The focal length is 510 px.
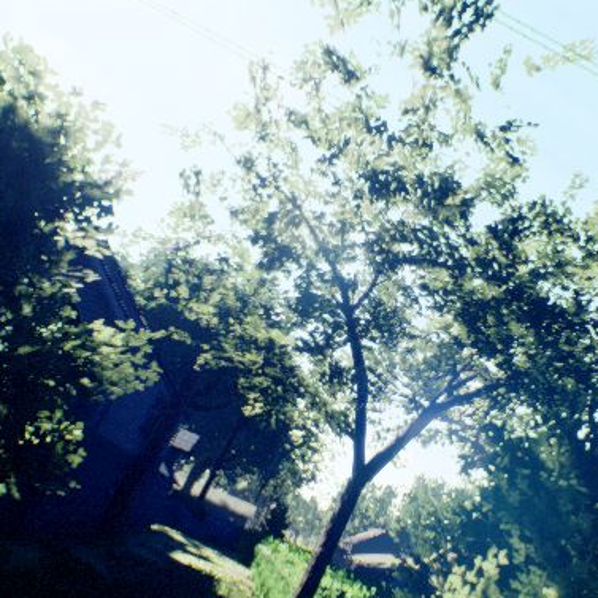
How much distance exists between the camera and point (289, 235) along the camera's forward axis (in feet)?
46.8

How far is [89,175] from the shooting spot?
603cm

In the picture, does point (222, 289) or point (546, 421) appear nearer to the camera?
point (546, 421)

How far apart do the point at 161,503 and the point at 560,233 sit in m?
35.2

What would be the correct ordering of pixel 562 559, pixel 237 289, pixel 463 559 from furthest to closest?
pixel 237 289
pixel 463 559
pixel 562 559

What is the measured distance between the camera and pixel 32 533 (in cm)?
1524

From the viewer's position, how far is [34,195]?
543 centimetres

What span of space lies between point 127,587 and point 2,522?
158 inches

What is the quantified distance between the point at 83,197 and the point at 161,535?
34181 mm

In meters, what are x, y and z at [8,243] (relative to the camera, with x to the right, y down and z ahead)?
(-3.00, -0.57, 5.88)

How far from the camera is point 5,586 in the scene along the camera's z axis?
12.3 metres

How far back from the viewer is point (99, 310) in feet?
57.4

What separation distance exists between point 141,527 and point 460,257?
109 ft

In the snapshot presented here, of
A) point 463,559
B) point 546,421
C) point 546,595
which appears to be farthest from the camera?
point 546,421

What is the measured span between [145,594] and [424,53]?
16.1m

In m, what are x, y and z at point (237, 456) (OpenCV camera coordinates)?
(-9.08, 24.69, 80.40)

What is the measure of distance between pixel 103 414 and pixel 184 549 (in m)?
19.1

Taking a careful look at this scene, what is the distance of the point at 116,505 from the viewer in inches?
967

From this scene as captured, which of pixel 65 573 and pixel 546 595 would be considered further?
pixel 65 573

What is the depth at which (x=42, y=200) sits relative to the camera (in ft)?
18.8

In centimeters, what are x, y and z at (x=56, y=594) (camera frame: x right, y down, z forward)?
(-576, 719, 1297)

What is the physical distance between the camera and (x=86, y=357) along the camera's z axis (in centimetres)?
643
